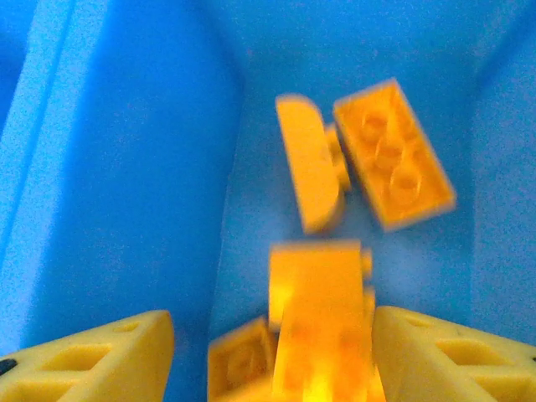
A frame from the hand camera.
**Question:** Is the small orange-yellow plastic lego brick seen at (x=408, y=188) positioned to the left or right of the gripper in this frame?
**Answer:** Right.

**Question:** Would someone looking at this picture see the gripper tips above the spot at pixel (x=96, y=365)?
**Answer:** Yes.

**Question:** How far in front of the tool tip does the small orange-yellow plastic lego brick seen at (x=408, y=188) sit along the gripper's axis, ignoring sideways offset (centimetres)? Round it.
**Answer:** Around 6 cm.

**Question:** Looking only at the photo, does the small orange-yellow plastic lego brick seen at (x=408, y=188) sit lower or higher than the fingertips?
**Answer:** Higher.

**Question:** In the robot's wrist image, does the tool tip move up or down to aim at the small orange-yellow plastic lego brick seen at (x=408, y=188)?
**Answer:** Up.

